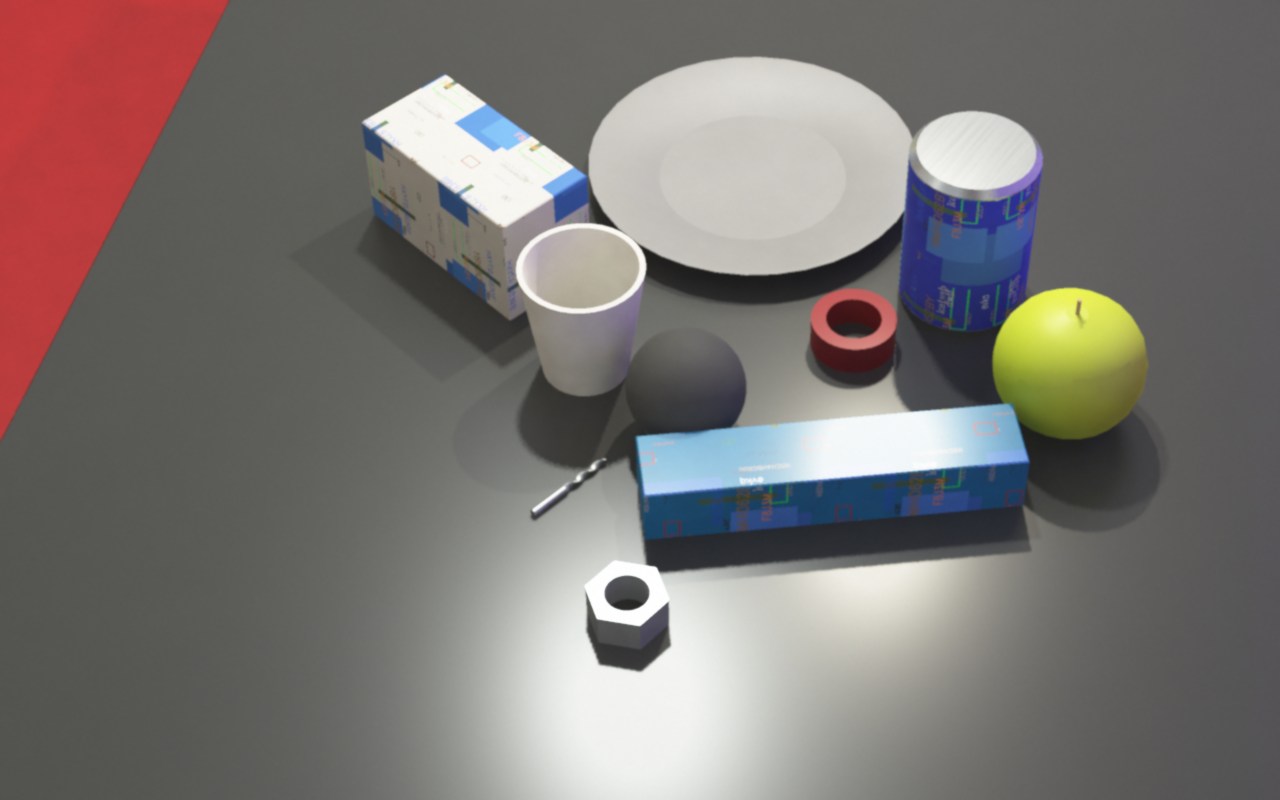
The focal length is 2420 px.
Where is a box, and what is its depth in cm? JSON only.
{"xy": [830, 471], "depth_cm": 128.0}
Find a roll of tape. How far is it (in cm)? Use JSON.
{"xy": [849, 348], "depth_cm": 136.6}
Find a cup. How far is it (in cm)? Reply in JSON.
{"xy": [582, 282], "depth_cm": 137.9}
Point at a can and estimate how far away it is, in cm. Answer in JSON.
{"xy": [969, 220], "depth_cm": 133.2}
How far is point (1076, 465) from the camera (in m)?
1.328
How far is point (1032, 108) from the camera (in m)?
1.536
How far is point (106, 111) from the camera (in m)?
2.695
